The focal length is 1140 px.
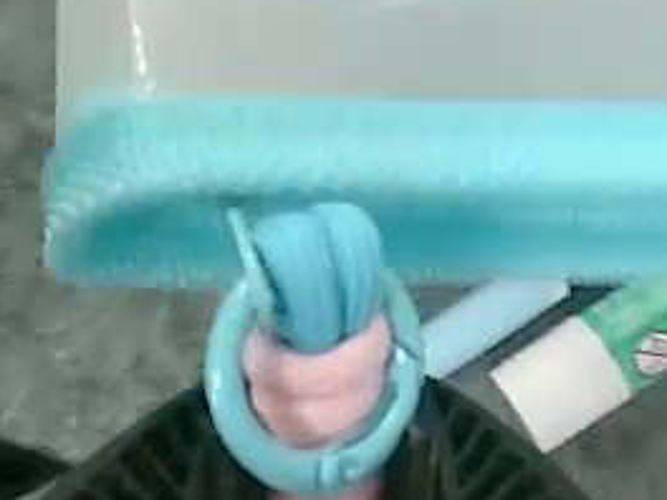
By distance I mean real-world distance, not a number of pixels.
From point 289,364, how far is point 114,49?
13.1cm

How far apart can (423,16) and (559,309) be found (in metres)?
0.067

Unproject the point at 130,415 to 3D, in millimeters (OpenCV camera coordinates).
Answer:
(-41, 33, 234)

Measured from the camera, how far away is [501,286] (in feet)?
0.747

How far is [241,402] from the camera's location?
4.53 inches

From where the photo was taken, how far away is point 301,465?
11.6cm

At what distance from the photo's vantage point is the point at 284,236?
108 millimetres

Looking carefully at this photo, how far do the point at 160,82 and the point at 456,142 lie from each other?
10.5 centimetres

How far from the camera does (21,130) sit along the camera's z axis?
0.228 metres

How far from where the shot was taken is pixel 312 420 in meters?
0.115

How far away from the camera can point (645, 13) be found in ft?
0.736

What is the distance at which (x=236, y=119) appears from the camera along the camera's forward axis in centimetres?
13.2

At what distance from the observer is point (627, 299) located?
0.732ft

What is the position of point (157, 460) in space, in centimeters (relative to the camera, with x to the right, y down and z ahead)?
(-1.7, 2.0, 11.2)

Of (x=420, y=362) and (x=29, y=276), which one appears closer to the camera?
(x=420, y=362)

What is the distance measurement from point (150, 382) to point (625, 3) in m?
0.122

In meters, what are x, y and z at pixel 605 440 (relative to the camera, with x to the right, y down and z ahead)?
(0.057, 0.040, 0.238)

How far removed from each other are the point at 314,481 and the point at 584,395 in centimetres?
11.5

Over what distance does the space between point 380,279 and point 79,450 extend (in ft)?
0.450

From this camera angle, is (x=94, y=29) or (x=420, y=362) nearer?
(x=420, y=362)
